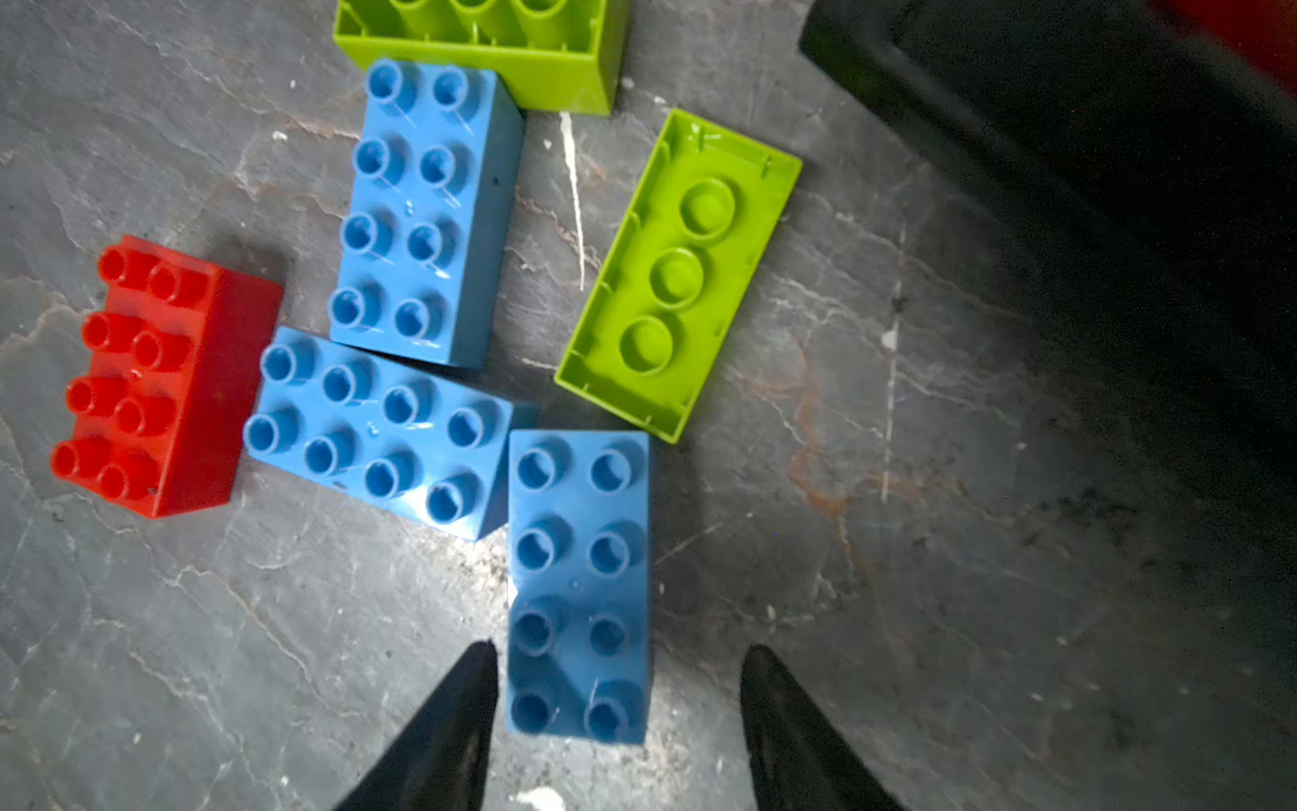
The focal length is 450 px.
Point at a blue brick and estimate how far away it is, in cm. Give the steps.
Location: (578, 474)
Edge pixels: (515, 585), (649, 587)
Size in the image = sqrt((649 - 515)^2 + (587 - 585)^2) = 134 px
Actual size ≈ 3.0 cm
Distance from the camera = focal length * actual size / size in the image = 450 * 3.0 / 134 = 10.1 cm
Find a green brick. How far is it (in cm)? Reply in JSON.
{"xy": [718, 184], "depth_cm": 10.2}
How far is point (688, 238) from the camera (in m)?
0.10
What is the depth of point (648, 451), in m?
0.10
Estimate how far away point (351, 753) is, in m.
0.13
